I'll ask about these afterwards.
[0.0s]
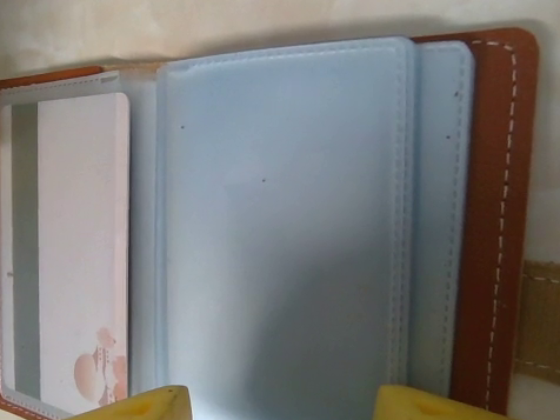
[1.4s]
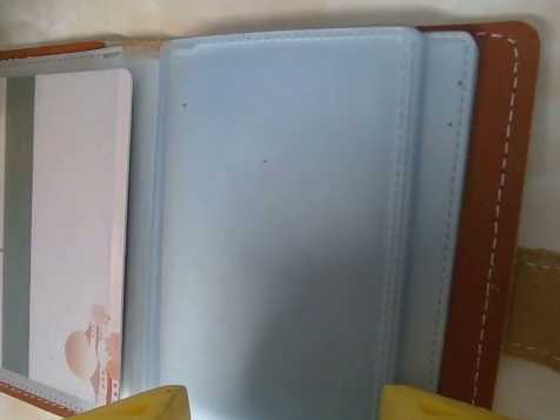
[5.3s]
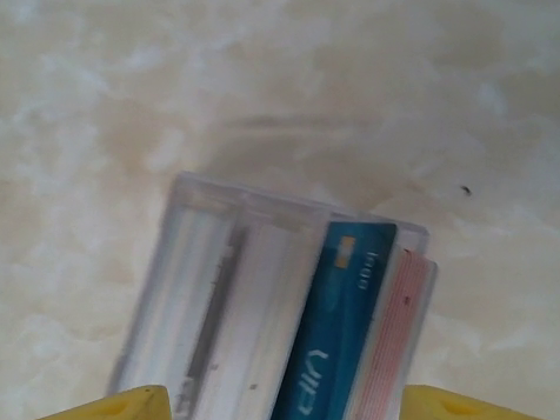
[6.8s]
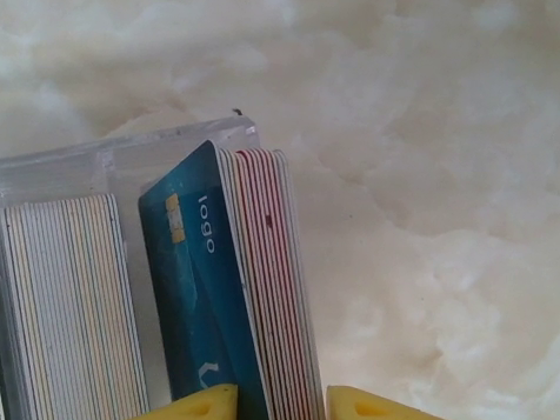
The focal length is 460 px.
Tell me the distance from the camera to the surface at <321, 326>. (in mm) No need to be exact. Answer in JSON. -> {"result_mm": 165}
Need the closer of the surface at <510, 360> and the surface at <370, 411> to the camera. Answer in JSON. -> {"result": "surface at <370, 411>"}
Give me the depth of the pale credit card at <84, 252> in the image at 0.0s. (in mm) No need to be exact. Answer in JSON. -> {"result_mm": 121}
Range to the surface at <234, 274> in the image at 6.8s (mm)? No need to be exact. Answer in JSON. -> {"result_mm": 86}
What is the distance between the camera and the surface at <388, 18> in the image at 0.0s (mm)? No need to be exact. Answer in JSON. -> {"result_mm": 94}
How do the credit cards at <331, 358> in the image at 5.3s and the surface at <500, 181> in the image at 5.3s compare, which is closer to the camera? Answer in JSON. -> {"result": "credit cards at <331, 358> in the image at 5.3s"}
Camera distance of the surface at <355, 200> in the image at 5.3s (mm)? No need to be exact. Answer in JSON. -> {"result_mm": 213}
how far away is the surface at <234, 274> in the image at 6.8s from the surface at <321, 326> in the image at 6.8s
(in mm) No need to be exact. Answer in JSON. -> {"result_mm": 87}
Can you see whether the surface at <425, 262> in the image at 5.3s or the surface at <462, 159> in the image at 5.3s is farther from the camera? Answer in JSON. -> {"result": "surface at <462, 159> in the image at 5.3s"}
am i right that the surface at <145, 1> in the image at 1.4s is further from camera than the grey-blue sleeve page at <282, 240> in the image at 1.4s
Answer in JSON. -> {"result": true}
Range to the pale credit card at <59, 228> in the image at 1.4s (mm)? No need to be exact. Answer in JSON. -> {"result_mm": 124}
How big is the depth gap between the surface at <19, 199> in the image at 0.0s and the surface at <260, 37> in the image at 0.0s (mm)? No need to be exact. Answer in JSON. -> {"result_mm": 28}
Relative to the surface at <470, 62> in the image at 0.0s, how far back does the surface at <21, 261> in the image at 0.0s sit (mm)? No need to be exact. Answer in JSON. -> {"result_mm": 51}
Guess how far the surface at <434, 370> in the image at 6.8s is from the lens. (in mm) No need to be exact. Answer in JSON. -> {"result_mm": 167}
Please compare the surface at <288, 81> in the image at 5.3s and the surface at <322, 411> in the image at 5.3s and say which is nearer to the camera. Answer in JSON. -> {"result": "surface at <322, 411> in the image at 5.3s"}
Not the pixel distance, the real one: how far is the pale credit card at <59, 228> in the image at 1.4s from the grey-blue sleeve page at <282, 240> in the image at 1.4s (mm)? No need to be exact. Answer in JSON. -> {"result_mm": 66}
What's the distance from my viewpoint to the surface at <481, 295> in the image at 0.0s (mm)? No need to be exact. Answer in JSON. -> {"result_mm": 85}
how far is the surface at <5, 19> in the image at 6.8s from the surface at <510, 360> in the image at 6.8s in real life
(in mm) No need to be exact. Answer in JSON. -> {"result_mm": 218}
